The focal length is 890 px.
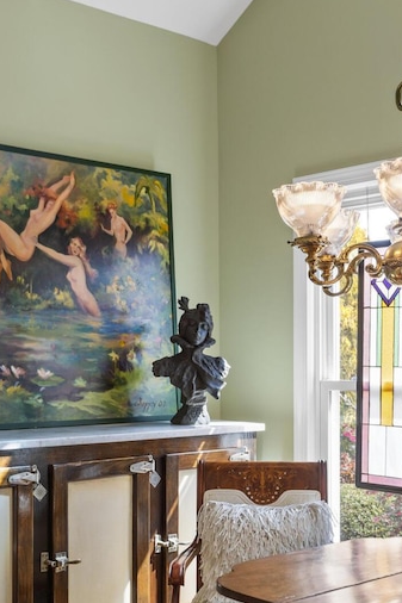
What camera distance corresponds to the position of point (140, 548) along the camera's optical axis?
12.3ft

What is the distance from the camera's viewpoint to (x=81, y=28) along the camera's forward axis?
4.43 metres

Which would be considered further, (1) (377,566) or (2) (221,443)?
(2) (221,443)

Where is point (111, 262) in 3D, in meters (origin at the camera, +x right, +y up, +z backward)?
(-0.43, 0.19, -4.33)

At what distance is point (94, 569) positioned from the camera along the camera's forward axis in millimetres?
3627

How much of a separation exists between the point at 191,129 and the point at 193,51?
43cm

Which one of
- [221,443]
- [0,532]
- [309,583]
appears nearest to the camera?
[309,583]

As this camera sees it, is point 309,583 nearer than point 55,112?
Yes

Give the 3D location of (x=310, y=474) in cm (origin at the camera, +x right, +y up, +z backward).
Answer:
(44, -70, -351)

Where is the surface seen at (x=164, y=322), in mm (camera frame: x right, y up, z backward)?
(-188, -108, -4520)

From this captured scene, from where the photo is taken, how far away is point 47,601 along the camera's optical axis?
137 inches

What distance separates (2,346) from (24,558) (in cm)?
96

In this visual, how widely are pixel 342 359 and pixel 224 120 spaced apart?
1519 millimetres

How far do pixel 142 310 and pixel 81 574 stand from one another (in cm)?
139

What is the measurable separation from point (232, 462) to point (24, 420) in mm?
989

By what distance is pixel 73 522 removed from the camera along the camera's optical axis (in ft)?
11.7

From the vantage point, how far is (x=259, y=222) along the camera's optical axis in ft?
15.4

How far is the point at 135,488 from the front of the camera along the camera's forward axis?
148 inches

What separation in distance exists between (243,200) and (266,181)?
18 cm

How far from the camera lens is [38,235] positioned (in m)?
4.07

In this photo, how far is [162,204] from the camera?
460 cm

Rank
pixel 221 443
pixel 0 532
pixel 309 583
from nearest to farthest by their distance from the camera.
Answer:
pixel 309 583
pixel 0 532
pixel 221 443

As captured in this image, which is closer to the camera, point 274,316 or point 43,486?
point 43,486
